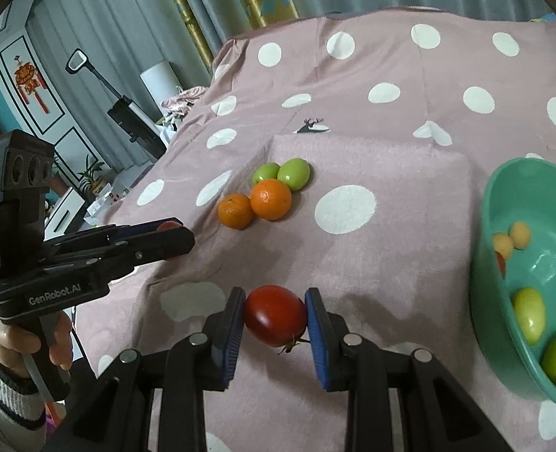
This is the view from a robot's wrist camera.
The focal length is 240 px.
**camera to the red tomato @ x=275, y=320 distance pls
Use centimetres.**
9.9

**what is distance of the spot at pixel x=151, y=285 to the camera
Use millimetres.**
226

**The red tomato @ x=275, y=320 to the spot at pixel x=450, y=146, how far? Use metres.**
0.307

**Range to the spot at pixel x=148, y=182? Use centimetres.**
46.2

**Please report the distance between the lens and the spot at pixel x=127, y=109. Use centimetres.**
103.4

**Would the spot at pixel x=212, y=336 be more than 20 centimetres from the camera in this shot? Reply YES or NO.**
NO

